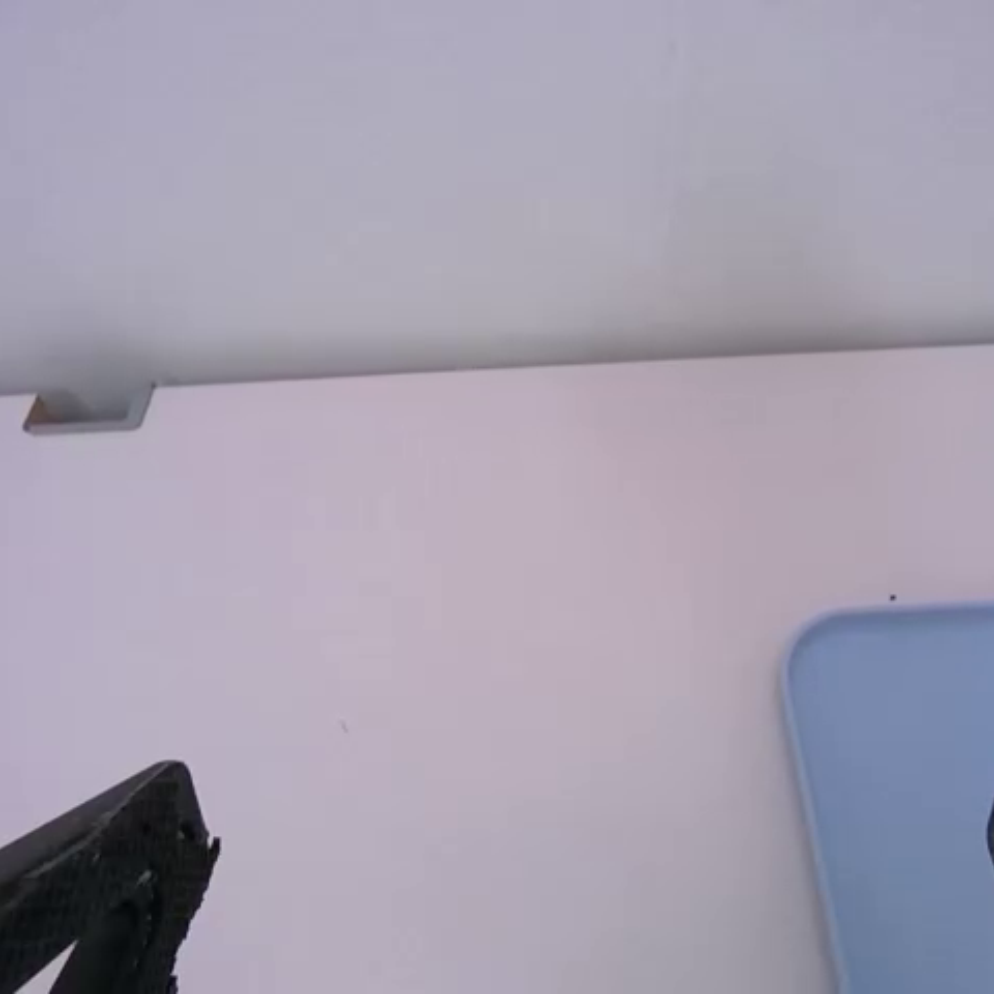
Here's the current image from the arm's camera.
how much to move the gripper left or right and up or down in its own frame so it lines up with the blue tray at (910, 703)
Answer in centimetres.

You'd move 13.2 cm right and 15.0 cm down.

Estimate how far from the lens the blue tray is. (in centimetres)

Roughly 34.1 cm.

